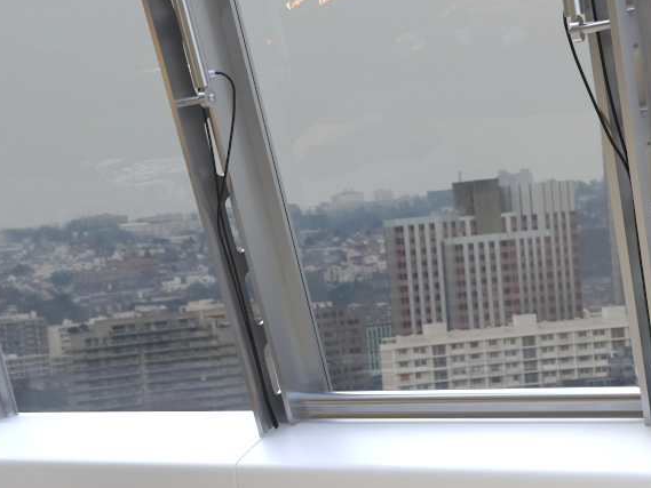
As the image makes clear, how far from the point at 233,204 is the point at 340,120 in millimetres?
489

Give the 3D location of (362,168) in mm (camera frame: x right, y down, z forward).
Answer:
(133, -271, 3699)

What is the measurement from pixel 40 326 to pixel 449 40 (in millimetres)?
2416

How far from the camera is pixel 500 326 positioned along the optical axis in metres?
3.63

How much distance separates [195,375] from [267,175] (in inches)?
41.1

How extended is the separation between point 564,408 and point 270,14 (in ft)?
5.67

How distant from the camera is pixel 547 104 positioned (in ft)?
10.9

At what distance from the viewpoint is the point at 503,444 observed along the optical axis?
3.36 metres

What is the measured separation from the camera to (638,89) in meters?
3.08

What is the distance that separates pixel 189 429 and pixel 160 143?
1157mm

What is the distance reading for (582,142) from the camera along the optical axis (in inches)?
130

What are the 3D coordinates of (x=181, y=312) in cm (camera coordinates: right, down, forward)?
(-61, 29, 431)

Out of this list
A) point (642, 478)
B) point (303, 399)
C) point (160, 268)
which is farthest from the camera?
point (160, 268)

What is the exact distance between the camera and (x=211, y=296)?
421 centimetres

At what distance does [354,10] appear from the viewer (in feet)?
11.6

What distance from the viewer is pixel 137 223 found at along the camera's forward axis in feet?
14.0

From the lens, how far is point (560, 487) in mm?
3089

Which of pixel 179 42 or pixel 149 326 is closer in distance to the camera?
pixel 179 42

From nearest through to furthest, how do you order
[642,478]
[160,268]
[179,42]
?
[642,478], [179,42], [160,268]

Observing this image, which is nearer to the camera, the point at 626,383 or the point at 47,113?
the point at 626,383

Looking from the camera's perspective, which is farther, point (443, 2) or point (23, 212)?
point (23, 212)

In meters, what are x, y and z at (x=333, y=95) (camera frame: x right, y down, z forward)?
(0.03, -0.53, 3.66)

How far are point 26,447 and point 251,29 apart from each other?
2.04 m
